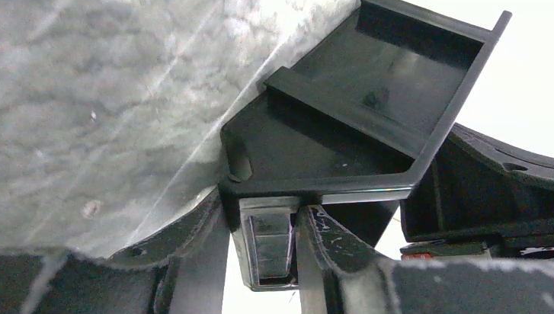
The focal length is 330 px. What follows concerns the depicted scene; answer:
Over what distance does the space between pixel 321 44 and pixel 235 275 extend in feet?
0.615

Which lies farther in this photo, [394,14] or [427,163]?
[394,14]

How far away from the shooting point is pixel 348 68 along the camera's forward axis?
16.3cm

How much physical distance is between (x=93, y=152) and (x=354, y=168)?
0.089 m

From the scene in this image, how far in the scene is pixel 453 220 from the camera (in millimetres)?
160

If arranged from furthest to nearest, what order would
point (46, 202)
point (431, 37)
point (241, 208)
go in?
point (431, 37) → point (241, 208) → point (46, 202)

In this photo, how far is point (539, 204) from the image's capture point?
124mm

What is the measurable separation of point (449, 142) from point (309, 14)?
0.094m

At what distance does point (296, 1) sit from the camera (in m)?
0.141

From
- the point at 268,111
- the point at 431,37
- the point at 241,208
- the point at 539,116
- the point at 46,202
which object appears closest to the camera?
the point at 46,202

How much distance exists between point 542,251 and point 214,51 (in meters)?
0.147

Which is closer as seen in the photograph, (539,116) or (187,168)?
(187,168)

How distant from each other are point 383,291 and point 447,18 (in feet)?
0.595

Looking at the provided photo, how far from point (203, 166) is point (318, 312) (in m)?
0.088

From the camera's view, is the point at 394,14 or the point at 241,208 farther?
the point at 394,14

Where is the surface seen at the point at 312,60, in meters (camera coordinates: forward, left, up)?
(0.168, -0.018, 0.049)

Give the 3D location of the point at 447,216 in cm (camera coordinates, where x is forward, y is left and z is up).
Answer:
(16.2, -8.4, -3.0)

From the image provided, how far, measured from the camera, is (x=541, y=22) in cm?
48.1

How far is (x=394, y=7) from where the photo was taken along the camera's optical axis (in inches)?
7.19

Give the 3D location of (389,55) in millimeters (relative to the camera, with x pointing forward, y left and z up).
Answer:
(168, -58, 52)

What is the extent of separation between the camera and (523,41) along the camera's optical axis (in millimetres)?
494

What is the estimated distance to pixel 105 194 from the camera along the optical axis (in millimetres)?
105

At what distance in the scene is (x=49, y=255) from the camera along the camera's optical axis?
36 mm
